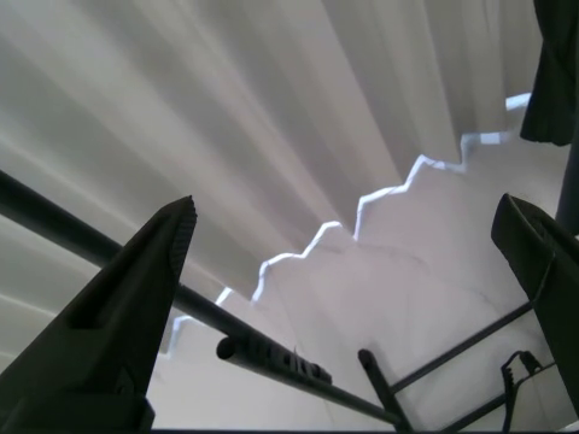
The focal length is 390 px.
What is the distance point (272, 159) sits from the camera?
1.08m

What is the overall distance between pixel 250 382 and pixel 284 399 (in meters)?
0.13

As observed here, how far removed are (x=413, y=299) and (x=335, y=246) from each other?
318 millimetres

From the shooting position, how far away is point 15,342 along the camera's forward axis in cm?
112.1

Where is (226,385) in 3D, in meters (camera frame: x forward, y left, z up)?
(1.218, 0.195, -0.524)

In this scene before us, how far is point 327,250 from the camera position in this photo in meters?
1.31

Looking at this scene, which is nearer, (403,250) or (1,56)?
(1,56)

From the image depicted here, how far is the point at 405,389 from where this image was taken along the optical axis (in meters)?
0.97

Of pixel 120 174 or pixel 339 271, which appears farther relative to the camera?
pixel 339 271

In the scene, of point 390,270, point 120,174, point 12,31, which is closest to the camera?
point 12,31

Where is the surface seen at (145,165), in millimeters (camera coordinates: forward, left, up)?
(968, 348, 124)

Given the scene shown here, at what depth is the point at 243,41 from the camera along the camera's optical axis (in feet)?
2.71

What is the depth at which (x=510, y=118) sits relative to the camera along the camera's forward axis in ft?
4.05

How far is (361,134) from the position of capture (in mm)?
1096

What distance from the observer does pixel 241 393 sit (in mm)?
1181

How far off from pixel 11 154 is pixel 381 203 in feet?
3.29

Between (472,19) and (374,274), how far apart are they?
2.423ft

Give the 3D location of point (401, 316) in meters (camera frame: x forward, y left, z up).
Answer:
(1.084, -0.316, -0.282)

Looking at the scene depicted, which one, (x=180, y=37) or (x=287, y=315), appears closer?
(x=180, y=37)

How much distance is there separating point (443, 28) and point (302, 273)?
824mm

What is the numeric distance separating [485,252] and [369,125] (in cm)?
48.2

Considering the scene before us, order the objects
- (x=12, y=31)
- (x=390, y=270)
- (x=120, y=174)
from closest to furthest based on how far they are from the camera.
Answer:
(x=12, y=31) < (x=120, y=174) < (x=390, y=270)

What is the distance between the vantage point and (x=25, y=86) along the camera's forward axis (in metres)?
0.75
